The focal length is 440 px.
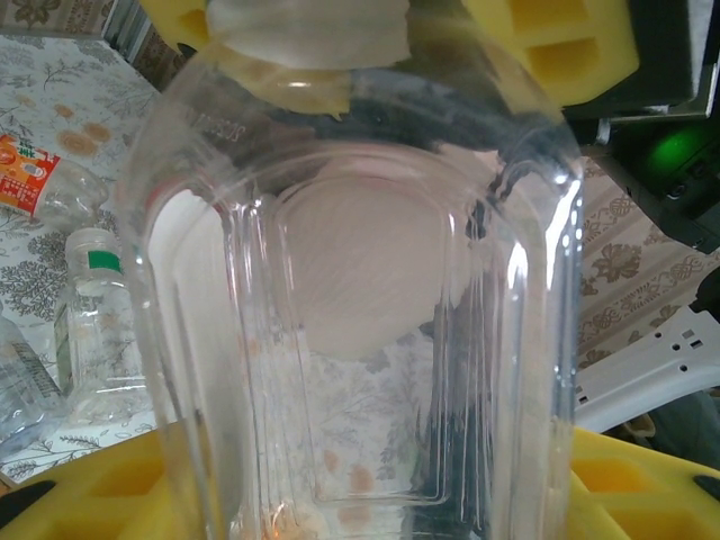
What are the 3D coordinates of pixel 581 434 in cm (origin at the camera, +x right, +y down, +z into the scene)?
(3.8, 2.9, 7.7)

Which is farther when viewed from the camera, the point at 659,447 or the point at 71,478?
the point at 659,447

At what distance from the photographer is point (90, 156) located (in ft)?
1.606

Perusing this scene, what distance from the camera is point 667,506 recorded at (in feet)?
0.189

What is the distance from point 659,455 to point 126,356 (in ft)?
1.297

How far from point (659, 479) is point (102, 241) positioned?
1.350 feet

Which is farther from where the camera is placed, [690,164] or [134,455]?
[690,164]

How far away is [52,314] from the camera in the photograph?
35.4 centimetres

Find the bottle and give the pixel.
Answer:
(360, 315)

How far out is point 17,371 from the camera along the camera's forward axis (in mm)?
270

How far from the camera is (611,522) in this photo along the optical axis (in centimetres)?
5.4

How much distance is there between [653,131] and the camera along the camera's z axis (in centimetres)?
18.4

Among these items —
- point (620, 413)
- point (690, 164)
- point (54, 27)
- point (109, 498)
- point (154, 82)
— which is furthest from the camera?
point (154, 82)

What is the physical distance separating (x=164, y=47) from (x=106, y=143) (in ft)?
0.972

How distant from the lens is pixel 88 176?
0.404 meters

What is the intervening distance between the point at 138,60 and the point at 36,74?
0.253 m

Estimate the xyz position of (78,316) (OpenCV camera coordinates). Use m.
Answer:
(-0.235, 0.038, 0.357)

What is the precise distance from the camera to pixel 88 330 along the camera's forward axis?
0.362 m
